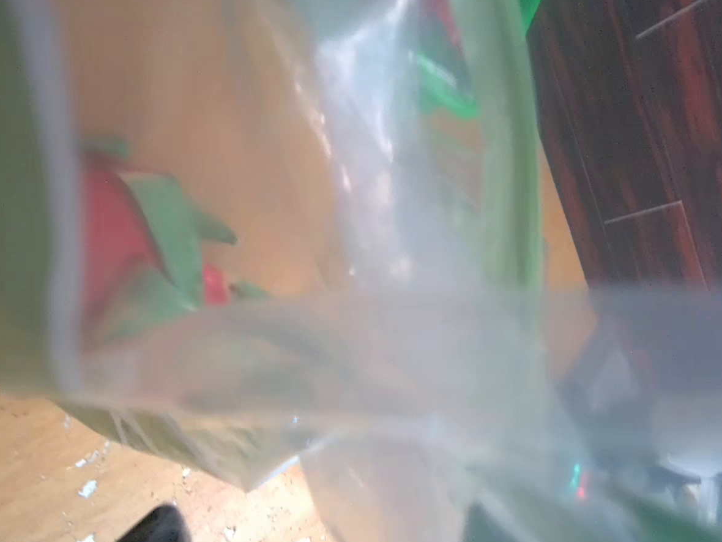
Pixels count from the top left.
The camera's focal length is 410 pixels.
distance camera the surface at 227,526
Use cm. Close to 26.2 cm.
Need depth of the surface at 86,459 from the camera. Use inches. Depth: 8.8 in.
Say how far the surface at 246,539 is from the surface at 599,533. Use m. Looks like 0.225 m.
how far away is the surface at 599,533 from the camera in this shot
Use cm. Somewhere near 24.2 cm.
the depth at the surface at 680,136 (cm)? Roughly 58.2 cm.
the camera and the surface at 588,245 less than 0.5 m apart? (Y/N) N
